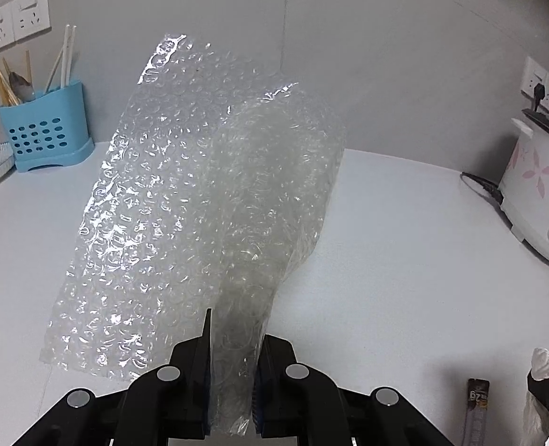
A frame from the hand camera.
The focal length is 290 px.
the surface at column 415, row 224 to the surface at column 437, row 297 dist (centimeters): 12.0
lens-to-surface at column 97, row 387 distance (centimeters): 15.3
the surface at column 415, row 224 depth value (centimeters): 35.6
closest to lens, the surface at column 159, row 91 or the surface at column 437, row 297: surface at column 159, row 91
the surface at column 439, row 298 depth estimate (centimeters): 26.2
3D dist the surface at column 326, row 271 to the surface at column 159, row 91 (centimeters): 20.9
camera range to the surface at column 326, row 271 (centimeters): 27.2
lens-to-surface at column 443, row 132 distance (centimeters): 47.8
